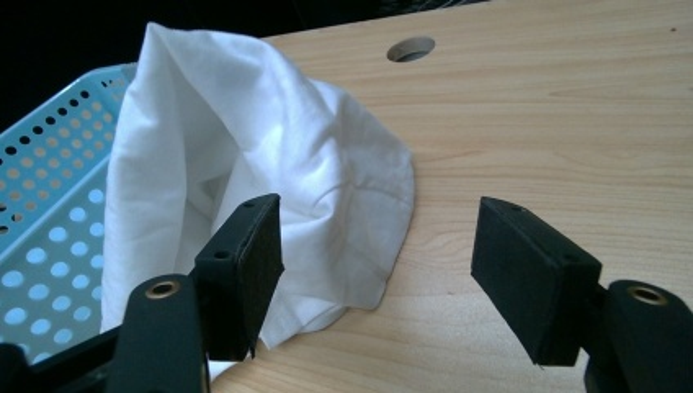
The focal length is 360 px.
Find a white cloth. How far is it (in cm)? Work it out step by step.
Location: (237, 130)
Edges: (108, 174), (412, 207)
Span in pixels = sqrt((412 - 108)^2 + (207 - 174)^2) = 306 px
Real span: about 15.7 cm
Depth = focal length * real span / span in pixels = 360 * 15.7 / 306 = 18.5 cm
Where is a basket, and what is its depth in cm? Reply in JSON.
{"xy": [56, 144], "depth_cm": 36.5}
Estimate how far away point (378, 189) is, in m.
0.200
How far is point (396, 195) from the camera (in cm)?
21.0
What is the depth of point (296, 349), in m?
0.191
